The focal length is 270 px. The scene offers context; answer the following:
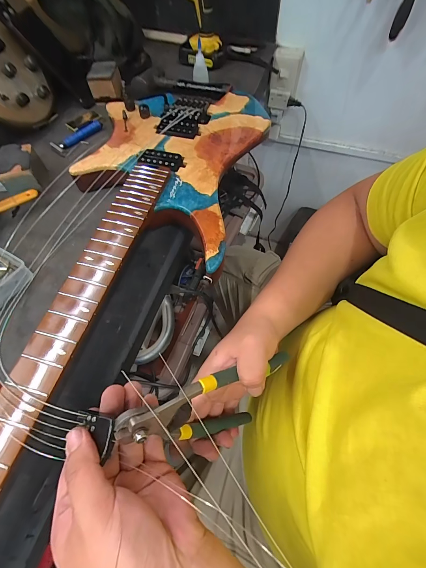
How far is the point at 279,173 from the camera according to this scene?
104.2 centimetres

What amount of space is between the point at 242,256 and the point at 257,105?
296 millimetres

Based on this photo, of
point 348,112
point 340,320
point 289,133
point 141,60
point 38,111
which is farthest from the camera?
point 289,133

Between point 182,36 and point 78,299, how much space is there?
0.78m

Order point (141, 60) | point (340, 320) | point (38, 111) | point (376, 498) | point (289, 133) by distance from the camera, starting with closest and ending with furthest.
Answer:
point (376, 498), point (340, 320), point (38, 111), point (141, 60), point (289, 133)

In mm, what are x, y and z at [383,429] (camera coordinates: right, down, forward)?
(118, 101, 190)

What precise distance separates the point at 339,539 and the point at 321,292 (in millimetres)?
239

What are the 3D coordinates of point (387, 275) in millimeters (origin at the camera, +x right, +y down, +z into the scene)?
(155, -8, 244)

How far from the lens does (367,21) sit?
23.59 inches

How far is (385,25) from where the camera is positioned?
0.61 meters

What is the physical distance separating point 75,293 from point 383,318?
31.2cm

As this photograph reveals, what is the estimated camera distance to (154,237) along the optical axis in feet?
1.35

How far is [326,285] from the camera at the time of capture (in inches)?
13.92

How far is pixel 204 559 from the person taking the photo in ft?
0.61

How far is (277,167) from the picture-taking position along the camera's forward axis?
1.02 metres

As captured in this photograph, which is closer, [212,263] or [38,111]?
[212,263]

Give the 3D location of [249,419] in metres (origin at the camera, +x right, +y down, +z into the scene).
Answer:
(0.047, 0.174, 0.350)

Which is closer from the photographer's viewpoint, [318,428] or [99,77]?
[318,428]

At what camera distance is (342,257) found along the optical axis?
14.16 inches

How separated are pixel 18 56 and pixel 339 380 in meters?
0.74

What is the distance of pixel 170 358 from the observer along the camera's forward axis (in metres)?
0.69

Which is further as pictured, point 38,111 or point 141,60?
point 141,60

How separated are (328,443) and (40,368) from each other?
277 mm
